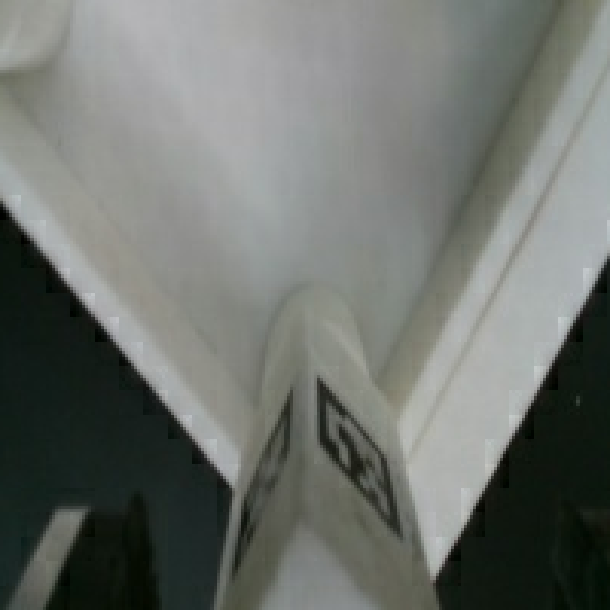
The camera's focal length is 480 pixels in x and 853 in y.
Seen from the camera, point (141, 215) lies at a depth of 16cm.
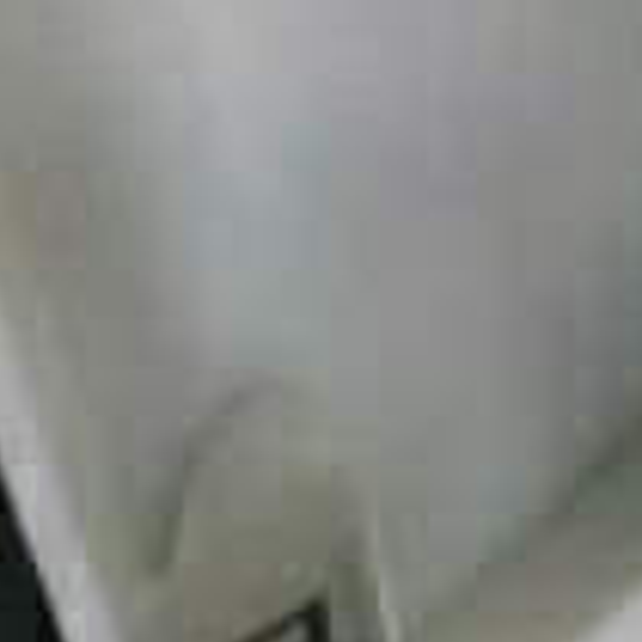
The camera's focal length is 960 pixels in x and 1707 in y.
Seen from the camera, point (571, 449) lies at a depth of 16cm.
